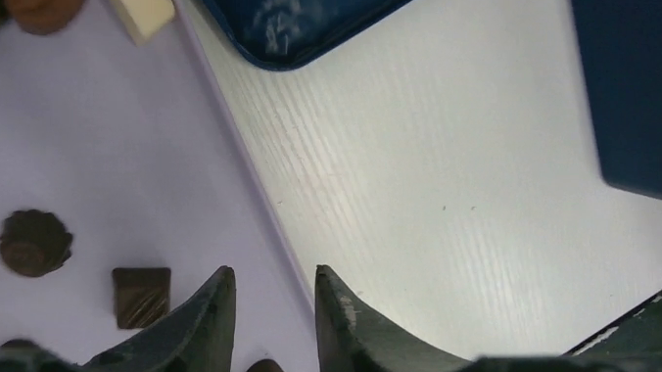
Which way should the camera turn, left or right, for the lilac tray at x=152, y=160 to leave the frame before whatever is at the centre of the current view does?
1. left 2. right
2
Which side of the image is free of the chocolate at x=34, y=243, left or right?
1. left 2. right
2
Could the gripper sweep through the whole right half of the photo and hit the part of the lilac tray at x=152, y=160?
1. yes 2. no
2
